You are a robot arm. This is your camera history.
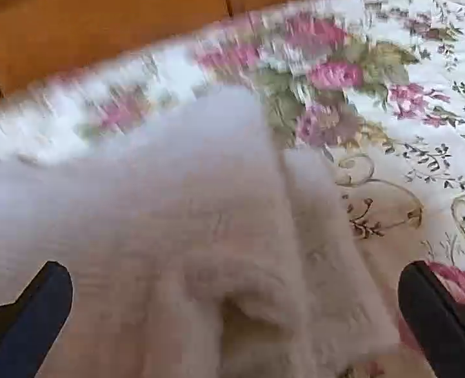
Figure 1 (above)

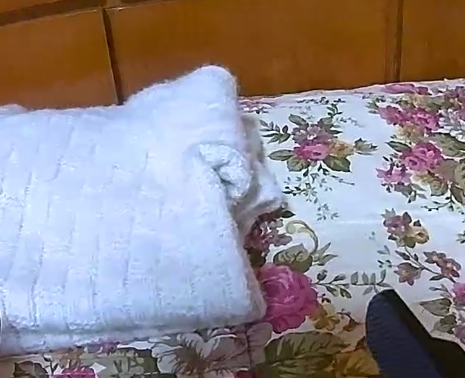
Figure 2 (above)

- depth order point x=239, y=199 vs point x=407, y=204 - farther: Point x=407, y=204
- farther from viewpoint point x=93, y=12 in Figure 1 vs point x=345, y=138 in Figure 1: Point x=93, y=12 in Figure 1
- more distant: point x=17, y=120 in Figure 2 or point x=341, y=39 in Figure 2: Point x=341, y=39 in Figure 2
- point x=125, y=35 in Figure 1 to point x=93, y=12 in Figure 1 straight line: 61 mm
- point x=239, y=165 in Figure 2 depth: 279 mm
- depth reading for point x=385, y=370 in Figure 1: 165 mm
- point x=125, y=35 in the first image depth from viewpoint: 530 mm
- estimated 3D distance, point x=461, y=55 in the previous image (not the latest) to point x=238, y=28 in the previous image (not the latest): 272 mm
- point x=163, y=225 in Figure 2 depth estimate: 252 mm
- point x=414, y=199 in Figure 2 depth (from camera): 350 mm
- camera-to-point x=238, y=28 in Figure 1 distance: 471 mm
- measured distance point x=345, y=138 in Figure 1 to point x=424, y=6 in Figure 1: 286 mm
